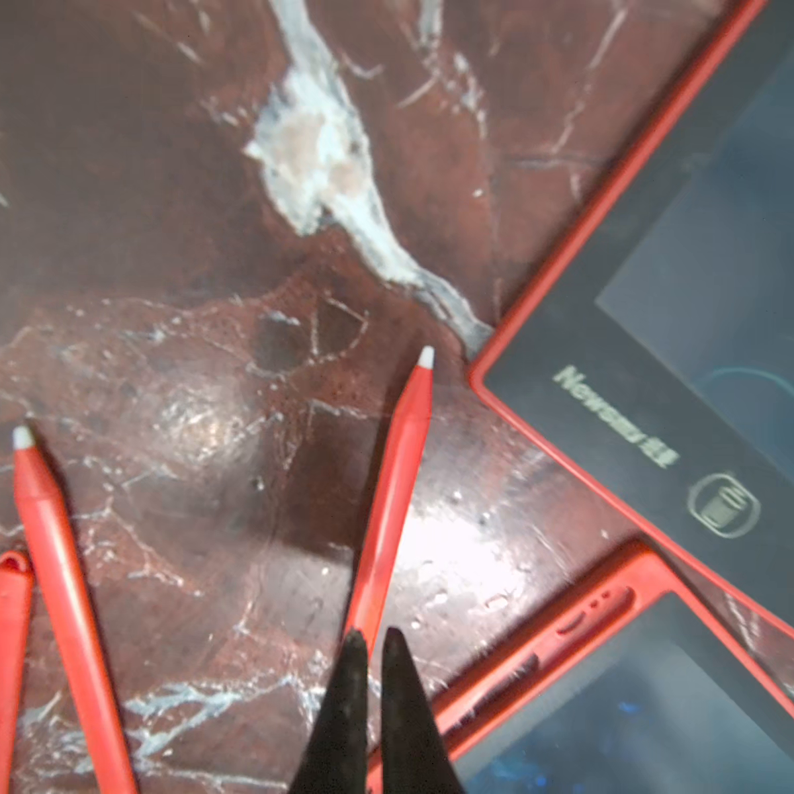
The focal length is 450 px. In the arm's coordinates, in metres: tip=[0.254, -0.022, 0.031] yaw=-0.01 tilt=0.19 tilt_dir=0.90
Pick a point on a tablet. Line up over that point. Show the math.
Tablet: at (751, 349)
Where the gripper would land: (366, 595)
Error right in the image ≈ 0.083 m
Error up in the image ≈ 0.056 m
Image right, in the arm's axes = (cos(yaw), sin(yaw)) = (cos(-0.01), sin(-0.01)) = (1.000, -0.010)
Image up, in the arm's axes = (-sin(yaw), cos(yaw)) = (0.010, 1.000)
Move = error right × image right + error up × image up = 0.083 × (1.000, -0.010) + 0.056 × (0.010, 1.000) = (0.084, 0.055) m
Goal = tip + move = (0.254, -0.022) + (0.084, 0.055) = (0.338, 0.033) m
Length of the move = √(0.084² + 0.055²) = 0.100 m
Lined up before the move (within 0.02 m)? 0.100 ≥ 0.02, so no
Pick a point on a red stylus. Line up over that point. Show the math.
Red stylus: at (40, 503)
Where the gripper would land: (366, 595)
Error right in the image ≈ -0.069 m
Error up in the image ≈ 0.027 m
Image right, in the arm's axes = (cos(yaw), sin(yaw)) = (cos(-0.01), sin(-0.01)) = (1.000, -0.010)
Image up, in the arm's axes = (-sin(yaw), cos(yaw)) = (0.010, 1.000)
Move = error right × image right + error up × image up = -0.069 × (1.000, -0.010) + 0.027 × (0.010, 1.000) = (-0.069, 0.028) m
Goal = tip + move = (0.254, -0.022) + (-0.069, 0.028) = (0.185, 0.006) m
Length of the move = √((-0.069)² + 0.028²) = 0.074 m
Lined up before the move (within 0.02 m)? 0.074 ≥ 0.02, so no
